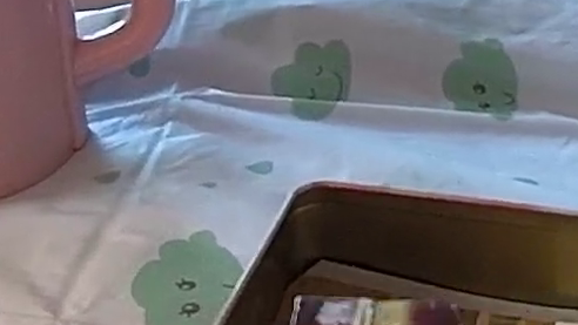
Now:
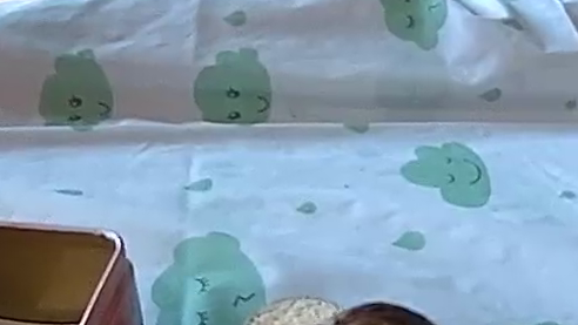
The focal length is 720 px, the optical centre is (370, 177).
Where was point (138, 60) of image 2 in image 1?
[545, 55]
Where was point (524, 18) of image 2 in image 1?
out of view
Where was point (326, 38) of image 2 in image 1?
out of view
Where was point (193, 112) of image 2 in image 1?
out of view
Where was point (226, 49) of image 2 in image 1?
out of view
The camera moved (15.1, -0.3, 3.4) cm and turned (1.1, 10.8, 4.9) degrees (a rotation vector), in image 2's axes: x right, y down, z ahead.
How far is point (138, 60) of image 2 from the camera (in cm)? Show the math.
In image 1: (545, 55)
Lens distortion: too large to triangulate
Estimated depth ~ 39.5 cm
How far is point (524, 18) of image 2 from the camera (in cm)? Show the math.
In image 1: out of view, so can't triangulate
Estimated depth ~ 45.4 cm
